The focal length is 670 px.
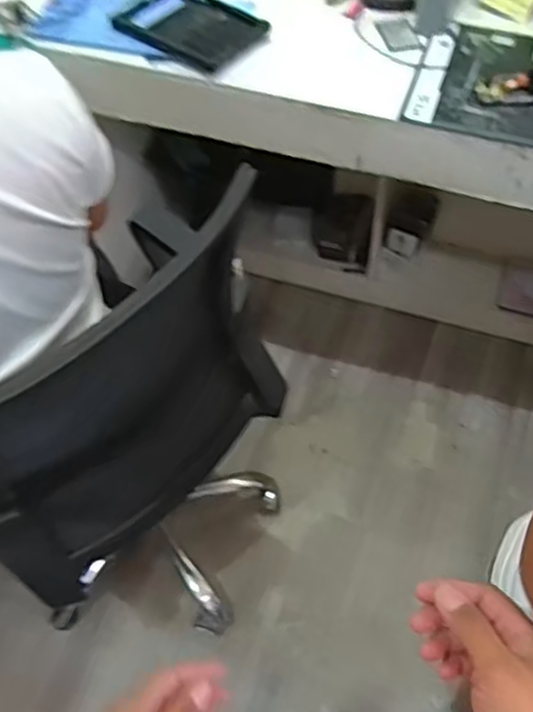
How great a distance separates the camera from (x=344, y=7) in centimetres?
131.5

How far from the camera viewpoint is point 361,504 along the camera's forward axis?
1.550 metres

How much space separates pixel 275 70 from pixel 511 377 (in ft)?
3.194

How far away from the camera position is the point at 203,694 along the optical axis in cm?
51.2

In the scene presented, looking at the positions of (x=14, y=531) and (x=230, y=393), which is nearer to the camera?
(x=14, y=531)

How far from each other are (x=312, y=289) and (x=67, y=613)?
3.412 ft

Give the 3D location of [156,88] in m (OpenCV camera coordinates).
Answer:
(-0.187, -0.458, 1.229)

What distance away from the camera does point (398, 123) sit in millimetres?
1144

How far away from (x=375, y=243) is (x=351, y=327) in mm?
249

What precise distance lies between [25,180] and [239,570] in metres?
0.980

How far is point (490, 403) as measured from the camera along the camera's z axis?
169.5cm

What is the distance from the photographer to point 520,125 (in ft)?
3.634

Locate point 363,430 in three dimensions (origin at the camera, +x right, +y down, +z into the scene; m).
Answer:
(0.248, 0.190, 1.668)

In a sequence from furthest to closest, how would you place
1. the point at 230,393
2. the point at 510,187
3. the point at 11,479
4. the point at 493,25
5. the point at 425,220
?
the point at 425,220 → the point at 493,25 → the point at 510,187 → the point at 230,393 → the point at 11,479

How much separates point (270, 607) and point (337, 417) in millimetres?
518

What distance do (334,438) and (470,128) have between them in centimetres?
81.9

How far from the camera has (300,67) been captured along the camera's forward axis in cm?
121.5

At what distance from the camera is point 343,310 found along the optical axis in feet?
6.125

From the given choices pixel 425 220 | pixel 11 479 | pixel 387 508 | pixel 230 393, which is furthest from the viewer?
pixel 425 220

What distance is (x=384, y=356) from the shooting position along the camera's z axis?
5.801ft

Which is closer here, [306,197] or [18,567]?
[18,567]

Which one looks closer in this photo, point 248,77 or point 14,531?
point 14,531

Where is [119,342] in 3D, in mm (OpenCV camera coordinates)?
(-192, -16, 908)
